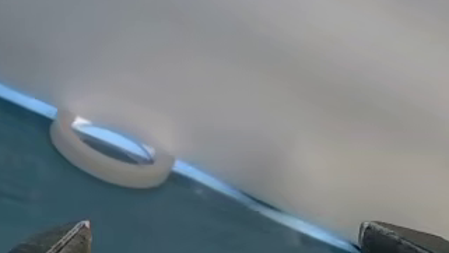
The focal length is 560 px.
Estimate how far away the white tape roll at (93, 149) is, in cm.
41.7
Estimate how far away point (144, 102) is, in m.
0.425
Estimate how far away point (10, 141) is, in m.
0.384
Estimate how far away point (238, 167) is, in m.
0.450
